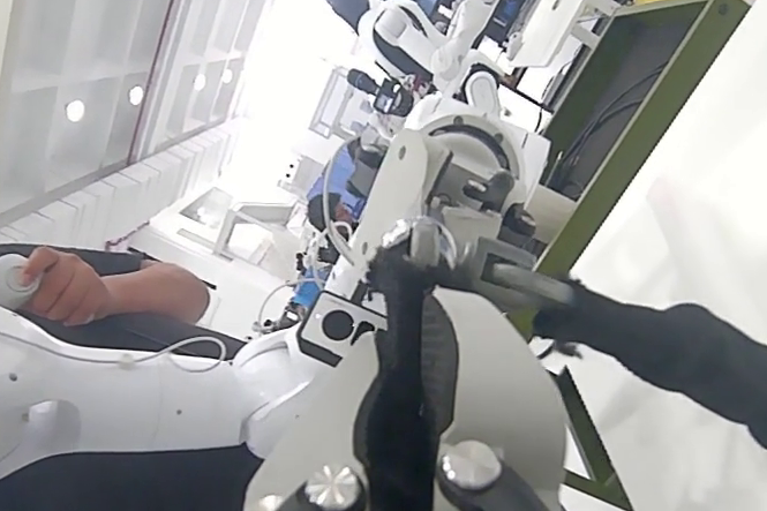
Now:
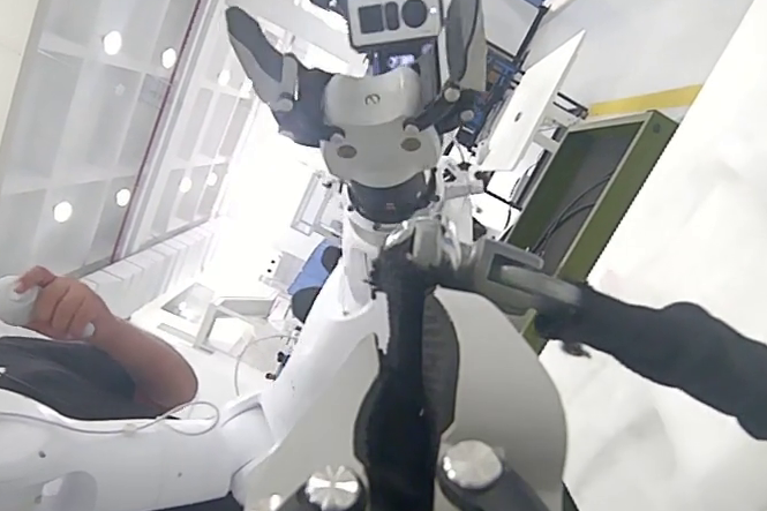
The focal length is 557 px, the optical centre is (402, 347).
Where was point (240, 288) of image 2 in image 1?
[259, 194]
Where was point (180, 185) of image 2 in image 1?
[194, 82]
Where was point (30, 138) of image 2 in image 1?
[37, 32]
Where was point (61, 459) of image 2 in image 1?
[40, 384]
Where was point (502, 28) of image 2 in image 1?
out of view
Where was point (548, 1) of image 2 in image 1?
out of view
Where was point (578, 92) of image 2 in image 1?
out of view
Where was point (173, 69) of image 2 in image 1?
out of view
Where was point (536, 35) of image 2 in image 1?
out of view
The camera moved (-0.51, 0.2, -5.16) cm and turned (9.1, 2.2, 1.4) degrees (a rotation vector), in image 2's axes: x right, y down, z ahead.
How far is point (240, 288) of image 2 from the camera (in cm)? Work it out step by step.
Same point in image 1: (259, 194)
Lens distortion: small
With the camera's turn undone = (259, 194) rotated by (-9.1, -2.2, -1.4) degrees = (238, 288)
Shift in x = 238 - 240 = -2 px, too small to triangulate
Depth by eye: about 611.1 cm
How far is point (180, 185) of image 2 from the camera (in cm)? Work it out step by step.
Same point in image 1: (194, 82)
Lens distortion: small
With the camera's turn undone = (194, 82) rotated by (-9.1, -2.2, -1.4) degrees = (177, 186)
Shift in x = 177 - 180 = -3 px, too small to triangulate
Depth by eye: about 612.4 cm
